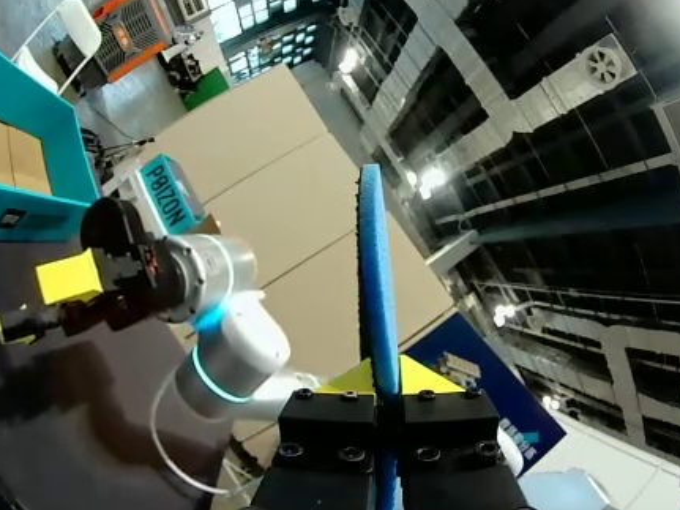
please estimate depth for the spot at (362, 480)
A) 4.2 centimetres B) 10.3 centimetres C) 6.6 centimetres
C

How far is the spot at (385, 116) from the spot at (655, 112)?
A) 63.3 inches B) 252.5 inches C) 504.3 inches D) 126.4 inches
B

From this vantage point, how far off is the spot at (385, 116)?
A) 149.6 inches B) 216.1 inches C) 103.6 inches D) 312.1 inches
D

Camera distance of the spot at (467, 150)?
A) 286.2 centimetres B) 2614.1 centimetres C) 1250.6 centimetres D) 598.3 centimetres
D

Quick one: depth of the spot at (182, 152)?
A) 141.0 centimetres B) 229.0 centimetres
B

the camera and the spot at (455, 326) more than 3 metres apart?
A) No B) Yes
A

